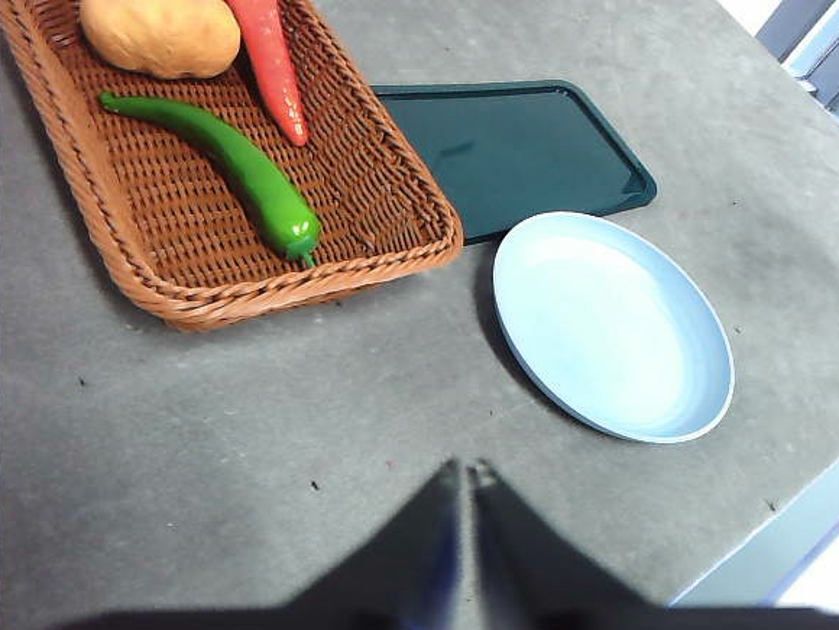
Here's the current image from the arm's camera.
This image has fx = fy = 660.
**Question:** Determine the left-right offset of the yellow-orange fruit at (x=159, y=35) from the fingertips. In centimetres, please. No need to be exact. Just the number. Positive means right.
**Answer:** -18

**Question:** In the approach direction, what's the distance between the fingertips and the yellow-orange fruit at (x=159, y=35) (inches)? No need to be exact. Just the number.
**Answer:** 13

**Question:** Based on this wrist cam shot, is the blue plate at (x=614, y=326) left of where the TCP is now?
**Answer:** No

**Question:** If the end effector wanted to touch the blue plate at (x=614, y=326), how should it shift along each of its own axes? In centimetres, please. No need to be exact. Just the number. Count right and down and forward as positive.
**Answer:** 11, 9, 36

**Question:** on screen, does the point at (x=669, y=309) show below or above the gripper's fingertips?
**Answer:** Above

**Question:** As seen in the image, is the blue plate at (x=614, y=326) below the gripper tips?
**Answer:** No

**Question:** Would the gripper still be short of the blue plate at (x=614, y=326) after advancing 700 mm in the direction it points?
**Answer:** No

